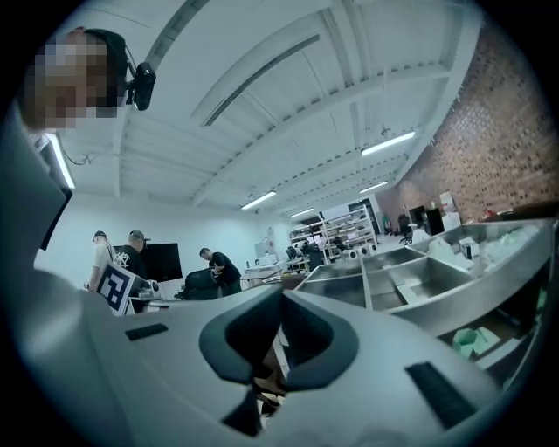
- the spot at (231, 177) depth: 277.2 centimetres
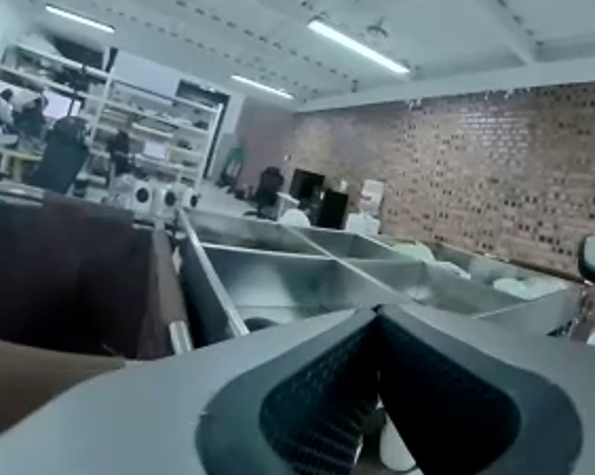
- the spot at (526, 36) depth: 191.3 centimetres
